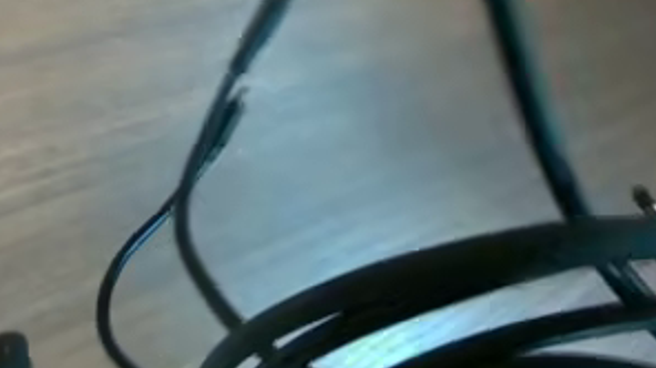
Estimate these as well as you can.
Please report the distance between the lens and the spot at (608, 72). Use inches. That's 25.1 inches.
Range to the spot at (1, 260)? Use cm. Depth: 32.6 centimeters.
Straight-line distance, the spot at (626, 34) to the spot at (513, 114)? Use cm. Just about 17.3 centimeters.
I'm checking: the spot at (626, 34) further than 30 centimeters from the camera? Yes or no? yes
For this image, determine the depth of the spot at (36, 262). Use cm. 33.7 centimeters, roughly.
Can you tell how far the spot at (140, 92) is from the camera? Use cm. It's 36.5 centimeters away.
